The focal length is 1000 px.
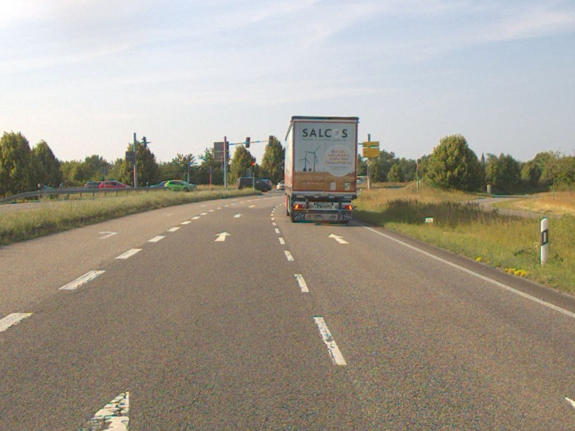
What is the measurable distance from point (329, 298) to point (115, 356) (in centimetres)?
509

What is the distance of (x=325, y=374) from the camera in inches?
320

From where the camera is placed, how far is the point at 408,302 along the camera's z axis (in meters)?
13.1

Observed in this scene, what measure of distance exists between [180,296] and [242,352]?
474 cm

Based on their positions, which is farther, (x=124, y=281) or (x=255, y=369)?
(x=124, y=281)

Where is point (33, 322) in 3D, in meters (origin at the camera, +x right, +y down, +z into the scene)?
(-2.78, 1.11, 10.91)

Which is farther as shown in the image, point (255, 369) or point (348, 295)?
point (348, 295)

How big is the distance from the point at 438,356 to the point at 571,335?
2307 millimetres

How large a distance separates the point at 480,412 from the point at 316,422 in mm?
1217

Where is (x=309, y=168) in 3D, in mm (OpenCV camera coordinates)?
(825, -1704, 38457)

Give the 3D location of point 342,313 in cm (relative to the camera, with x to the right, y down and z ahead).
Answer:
(66, 111, 1201)

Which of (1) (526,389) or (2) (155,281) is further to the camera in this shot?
(2) (155,281)

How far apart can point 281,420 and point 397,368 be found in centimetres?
216

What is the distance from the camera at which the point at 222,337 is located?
33.0 ft

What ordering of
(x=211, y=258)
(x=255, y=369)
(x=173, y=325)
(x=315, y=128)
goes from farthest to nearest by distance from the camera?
(x=315, y=128), (x=211, y=258), (x=173, y=325), (x=255, y=369)

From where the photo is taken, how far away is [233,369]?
8.25 m

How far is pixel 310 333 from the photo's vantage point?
1025 cm

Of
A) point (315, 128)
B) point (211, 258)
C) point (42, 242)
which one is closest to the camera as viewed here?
point (211, 258)

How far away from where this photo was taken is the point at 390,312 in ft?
39.6

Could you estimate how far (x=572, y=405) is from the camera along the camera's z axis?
7.14 m

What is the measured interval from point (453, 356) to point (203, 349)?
226 cm

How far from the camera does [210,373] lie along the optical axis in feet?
26.3

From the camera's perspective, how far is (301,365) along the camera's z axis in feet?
28.0
